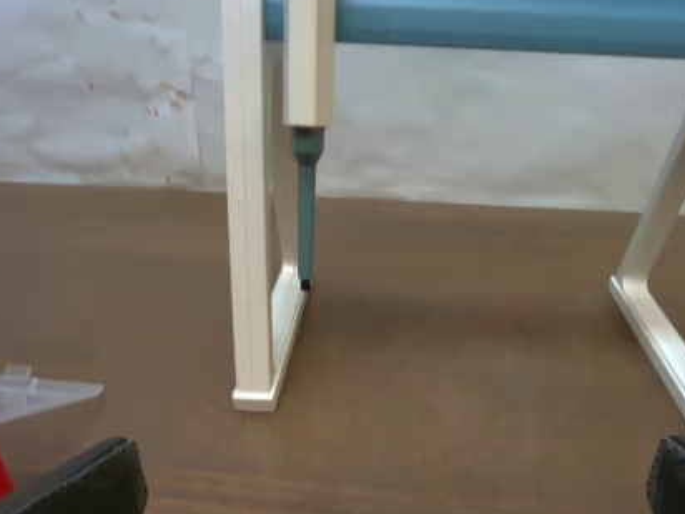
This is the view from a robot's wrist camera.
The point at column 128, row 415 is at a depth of 34.2 centimeters.
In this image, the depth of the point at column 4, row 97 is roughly 63.0 centimeters.
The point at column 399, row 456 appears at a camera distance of 30.6 centimeters.
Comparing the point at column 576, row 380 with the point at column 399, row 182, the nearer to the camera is the point at column 576, row 380.
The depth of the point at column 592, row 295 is 44.8 centimeters.
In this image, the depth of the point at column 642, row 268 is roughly 41.9 centimeters.
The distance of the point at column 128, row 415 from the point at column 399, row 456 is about 16.7 centimeters.
